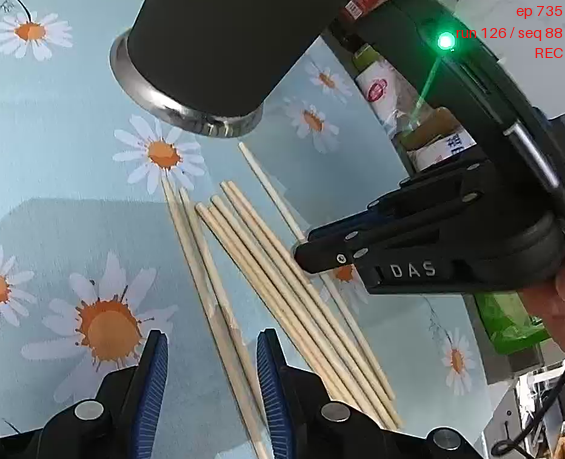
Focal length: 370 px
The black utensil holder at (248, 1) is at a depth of 6.3 inches.
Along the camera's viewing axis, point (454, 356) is 11.5 inches out.
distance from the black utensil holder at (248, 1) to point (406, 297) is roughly 9.1 inches
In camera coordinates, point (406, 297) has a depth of 11.0 inches.
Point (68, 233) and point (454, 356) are 12.2 inches apart.
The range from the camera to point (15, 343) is 4.4 inches.
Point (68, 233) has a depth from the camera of 5.7 inches.
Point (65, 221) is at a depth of 5.8 inches.
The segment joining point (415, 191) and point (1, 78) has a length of 9.4 inches.
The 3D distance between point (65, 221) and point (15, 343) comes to 2.3 inches.
